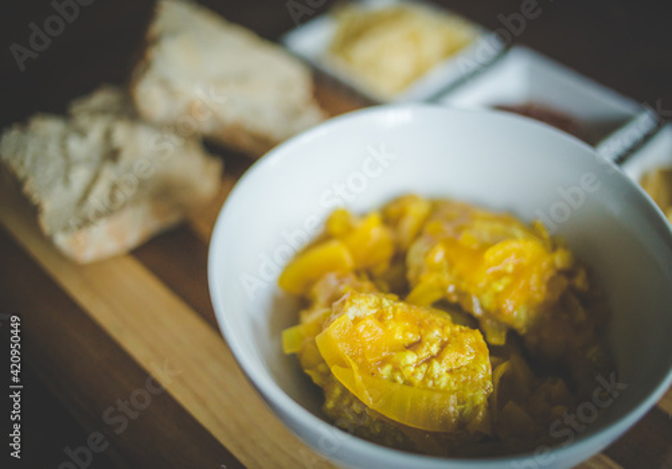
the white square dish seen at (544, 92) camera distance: 13.2 in
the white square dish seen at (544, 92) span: 3.3 in
